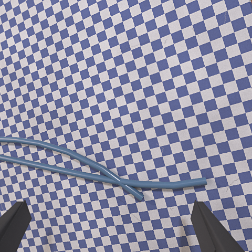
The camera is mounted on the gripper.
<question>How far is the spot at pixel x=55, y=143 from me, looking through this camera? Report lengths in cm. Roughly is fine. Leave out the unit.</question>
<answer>18</answer>
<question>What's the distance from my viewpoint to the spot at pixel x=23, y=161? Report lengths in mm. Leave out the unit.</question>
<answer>180</answer>
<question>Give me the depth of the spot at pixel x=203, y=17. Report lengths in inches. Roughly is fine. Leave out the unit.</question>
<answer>5</answer>
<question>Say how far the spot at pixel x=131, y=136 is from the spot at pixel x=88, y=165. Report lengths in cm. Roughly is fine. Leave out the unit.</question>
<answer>5</answer>
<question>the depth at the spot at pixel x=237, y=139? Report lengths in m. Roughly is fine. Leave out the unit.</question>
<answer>0.14</answer>
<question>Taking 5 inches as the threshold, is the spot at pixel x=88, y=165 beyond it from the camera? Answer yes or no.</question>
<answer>Yes</answer>
